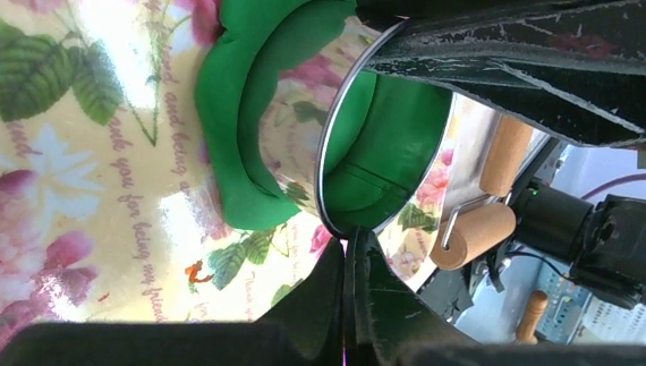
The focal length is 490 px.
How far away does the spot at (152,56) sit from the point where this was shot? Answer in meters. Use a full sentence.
Relative to the camera, the spot at (152,56) sits at a depth of 0.114 m.

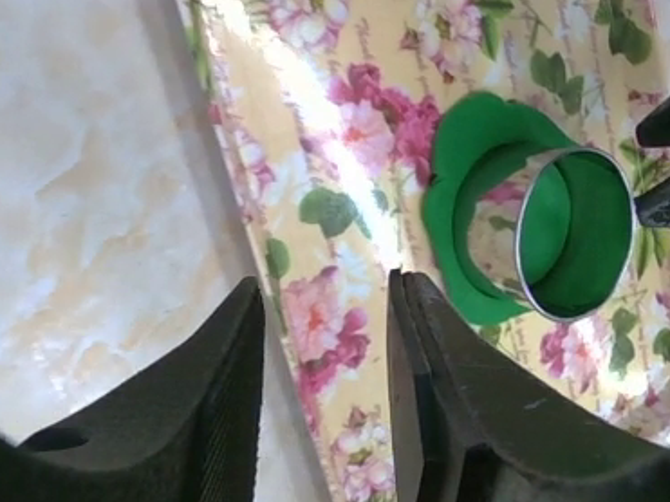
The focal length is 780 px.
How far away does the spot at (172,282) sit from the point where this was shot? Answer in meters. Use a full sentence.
Relative to the camera, the spot at (172,282) sits at a depth of 0.270 m.

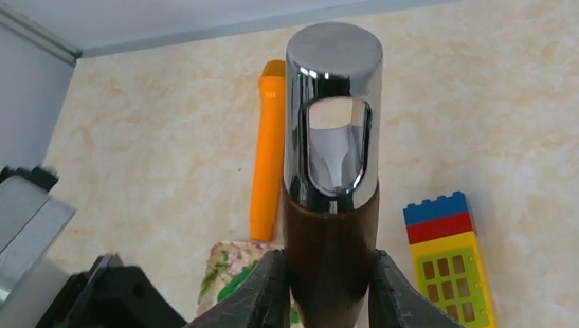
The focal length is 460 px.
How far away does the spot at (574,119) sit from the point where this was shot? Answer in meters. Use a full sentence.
Relative to the camera, the spot at (574,119) sits at a depth of 0.428 m.

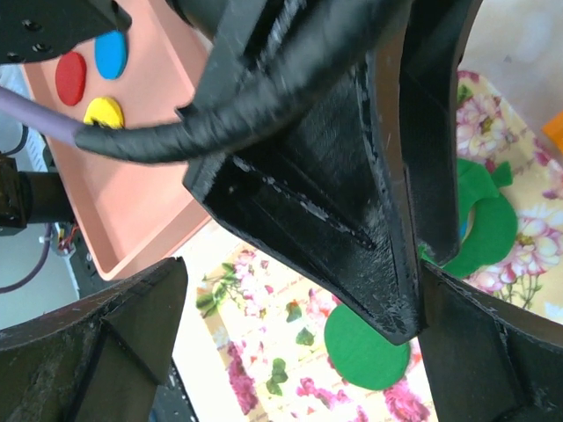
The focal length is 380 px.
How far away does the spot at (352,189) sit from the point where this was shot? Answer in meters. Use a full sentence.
Relative to the camera, the spot at (352,189) sits at a depth of 0.105 m.

